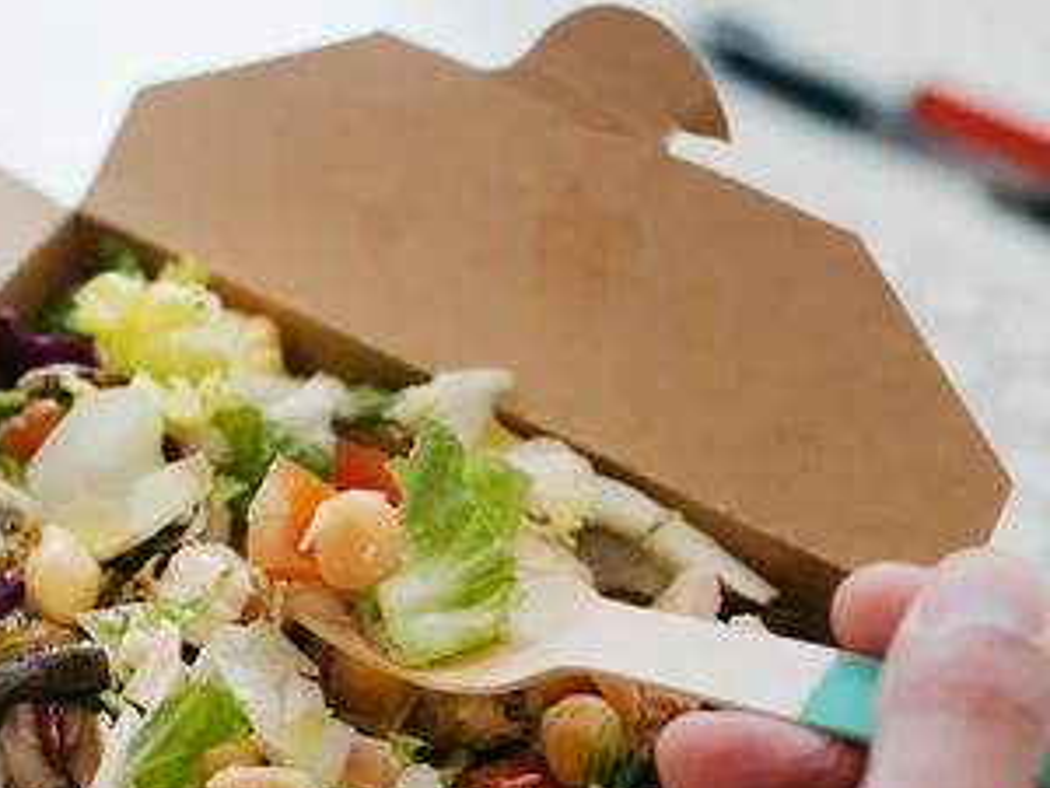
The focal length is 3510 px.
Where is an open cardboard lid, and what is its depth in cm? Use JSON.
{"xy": [572, 274], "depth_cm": 66.7}
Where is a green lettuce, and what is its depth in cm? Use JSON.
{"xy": [449, 551], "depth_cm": 62.1}
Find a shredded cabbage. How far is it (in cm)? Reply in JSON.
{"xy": [173, 330], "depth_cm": 67.5}
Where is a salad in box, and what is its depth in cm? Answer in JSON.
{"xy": [239, 719], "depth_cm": 61.7}
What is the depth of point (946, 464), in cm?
64.2
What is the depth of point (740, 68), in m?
0.826
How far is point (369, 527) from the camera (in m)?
0.615
